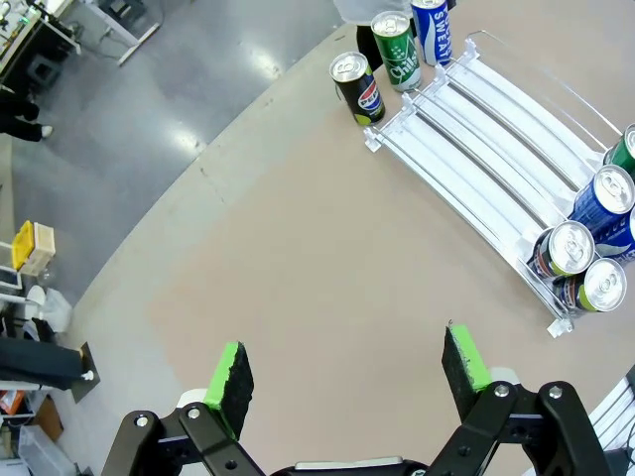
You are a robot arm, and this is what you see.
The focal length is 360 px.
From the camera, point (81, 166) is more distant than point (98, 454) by 2.1 ft.
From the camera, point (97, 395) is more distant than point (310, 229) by 3.9 ft.
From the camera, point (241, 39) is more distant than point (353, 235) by 4.8 ft.
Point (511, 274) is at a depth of 1.4 ft.
